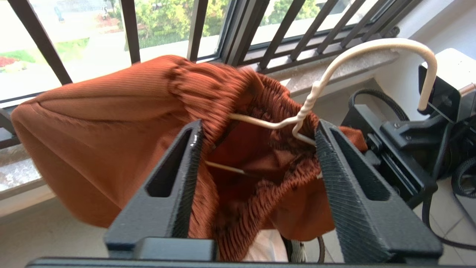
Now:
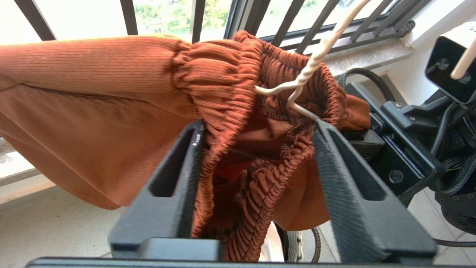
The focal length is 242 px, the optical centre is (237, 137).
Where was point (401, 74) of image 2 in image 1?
[388, 78]
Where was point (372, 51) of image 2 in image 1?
[361, 56]
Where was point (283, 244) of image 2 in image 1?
[287, 251]
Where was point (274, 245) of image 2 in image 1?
[278, 252]
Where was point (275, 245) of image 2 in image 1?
[279, 252]
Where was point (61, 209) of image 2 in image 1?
[54, 224]
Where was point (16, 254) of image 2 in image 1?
out of view
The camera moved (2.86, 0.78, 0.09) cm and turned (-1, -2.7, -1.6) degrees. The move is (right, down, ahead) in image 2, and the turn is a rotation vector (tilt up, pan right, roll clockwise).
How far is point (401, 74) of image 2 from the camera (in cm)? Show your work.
Same point in image 1: (388, 78)
Lens distortion: small
With the camera's turn undone = (388, 78) rotated by (1, 2.7, 1.6) degrees = (407, 76)
Shift in x = 407 − 401 = 6 px, too small to triangulate
Depth ≈ 125.3 cm
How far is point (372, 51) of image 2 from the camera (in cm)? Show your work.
Same point in image 1: (361, 56)
Lens distortion: small
With the camera's turn undone = (361, 56) rotated by (1, 2.7, 1.6) degrees = (379, 53)
Shift in x = 379 − 372 = 7 px, too small to triangulate
Depth ≈ 104.6 cm
